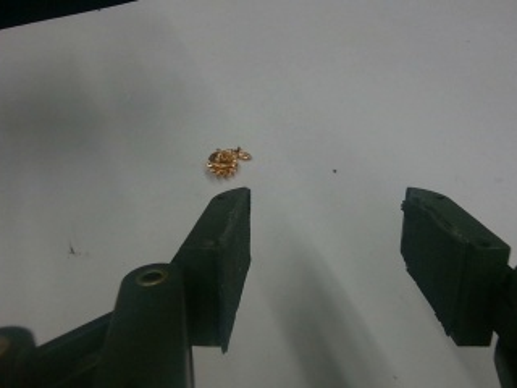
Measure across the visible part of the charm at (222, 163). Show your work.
Actual size ≈ 2.0 cm
Edges: (212, 174), (239, 147)
Apparent size = sqrt((239 - 212)^2 + (174 - 147)^2) = 38 px
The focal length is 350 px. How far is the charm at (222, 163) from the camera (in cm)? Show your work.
Depth = focal length * actual size / apparent size = 350 * 2.0 / 38 = 18.4 cm
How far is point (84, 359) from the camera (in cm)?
5.7
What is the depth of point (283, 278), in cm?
13.9
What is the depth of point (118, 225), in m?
0.15
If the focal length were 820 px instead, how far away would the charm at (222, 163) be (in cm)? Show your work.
Depth = focal length * actual size / apparent size = 820 * 2.0 / 38 = 43.2 cm
